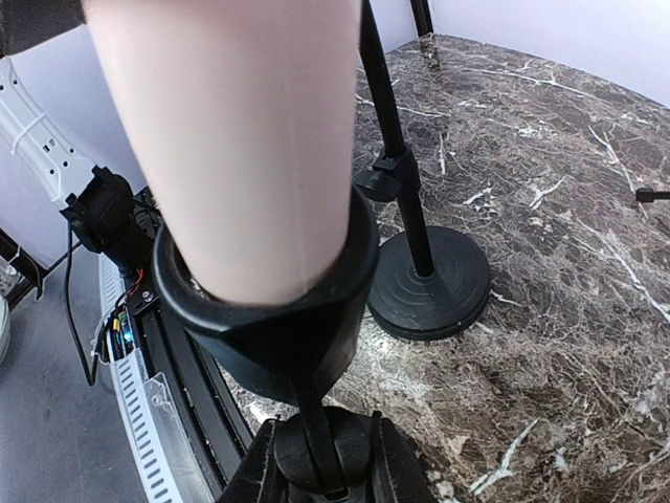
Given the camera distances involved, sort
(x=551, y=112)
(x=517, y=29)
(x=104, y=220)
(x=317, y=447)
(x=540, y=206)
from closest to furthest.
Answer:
(x=317, y=447) → (x=540, y=206) → (x=104, y=220) → (x=551, y=112) → (x=517, y=29)

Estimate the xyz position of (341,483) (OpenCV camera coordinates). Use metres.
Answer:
(0.004, 0.050, 0.067)

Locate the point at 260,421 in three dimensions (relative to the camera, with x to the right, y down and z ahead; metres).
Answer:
(-0.055, 0.143, 0.277)

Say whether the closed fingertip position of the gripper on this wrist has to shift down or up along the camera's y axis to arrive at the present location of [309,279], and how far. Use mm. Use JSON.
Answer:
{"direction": "up", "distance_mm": 47}

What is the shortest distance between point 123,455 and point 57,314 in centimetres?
31.2

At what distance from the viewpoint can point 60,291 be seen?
1.660 ft

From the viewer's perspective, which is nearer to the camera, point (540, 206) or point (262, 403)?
point (262, 403)

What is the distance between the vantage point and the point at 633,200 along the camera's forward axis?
284 millimetres

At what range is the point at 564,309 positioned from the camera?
0.827 ft

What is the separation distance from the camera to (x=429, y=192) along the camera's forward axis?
38.3cm

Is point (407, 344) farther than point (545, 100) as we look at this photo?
No

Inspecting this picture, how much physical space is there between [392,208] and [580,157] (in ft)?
0.803

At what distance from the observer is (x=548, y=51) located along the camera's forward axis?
20.03 inches

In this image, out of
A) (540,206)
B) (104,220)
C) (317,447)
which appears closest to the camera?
(317,447)

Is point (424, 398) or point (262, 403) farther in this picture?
point (262, 403)

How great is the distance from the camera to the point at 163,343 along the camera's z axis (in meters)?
0.361

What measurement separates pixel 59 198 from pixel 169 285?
1.255 ft

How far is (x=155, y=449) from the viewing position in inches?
11.07

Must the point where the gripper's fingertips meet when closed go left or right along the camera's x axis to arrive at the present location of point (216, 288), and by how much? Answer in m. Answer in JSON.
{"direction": "left", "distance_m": 0.019}

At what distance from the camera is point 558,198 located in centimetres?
32.1

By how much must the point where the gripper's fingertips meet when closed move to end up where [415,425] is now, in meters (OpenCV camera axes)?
(0.066, 0.077, 0.146)

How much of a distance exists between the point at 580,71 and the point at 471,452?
2.005 ft

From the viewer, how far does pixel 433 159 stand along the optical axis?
415 millimetres

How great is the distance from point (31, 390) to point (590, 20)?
3.451 feet

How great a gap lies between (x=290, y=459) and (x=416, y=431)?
0.669 ft

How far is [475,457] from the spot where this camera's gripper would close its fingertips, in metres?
0.183

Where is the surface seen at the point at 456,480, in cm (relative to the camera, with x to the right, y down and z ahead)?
(9.2, 15.9, 20.4)
